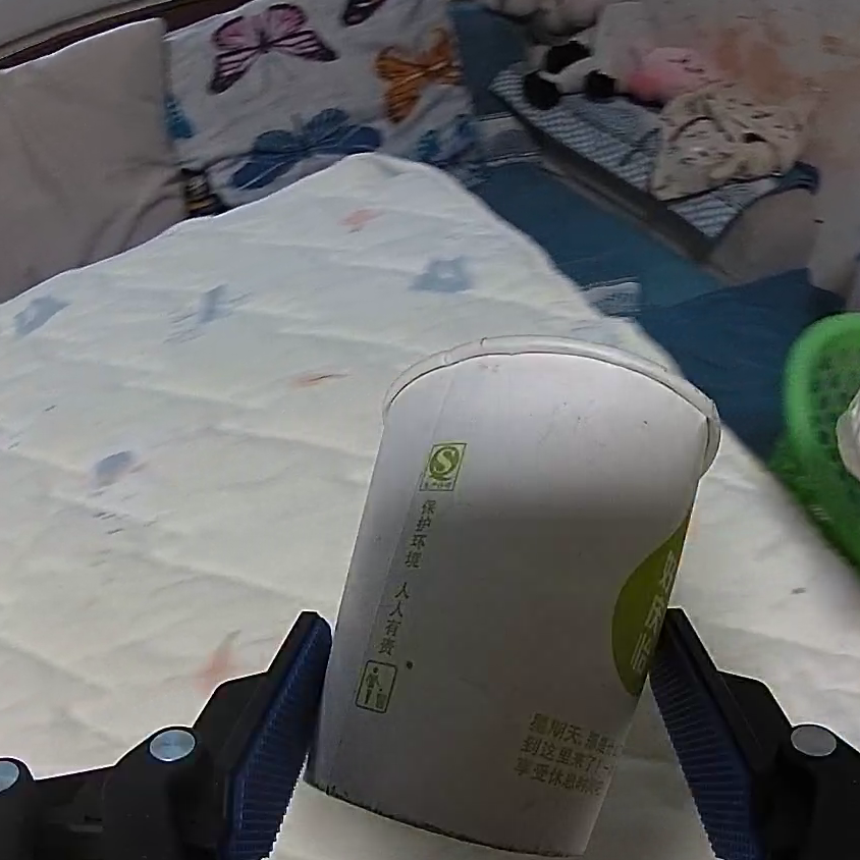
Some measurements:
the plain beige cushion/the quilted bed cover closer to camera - The quilted bed cover.
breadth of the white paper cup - 5.3 cm.
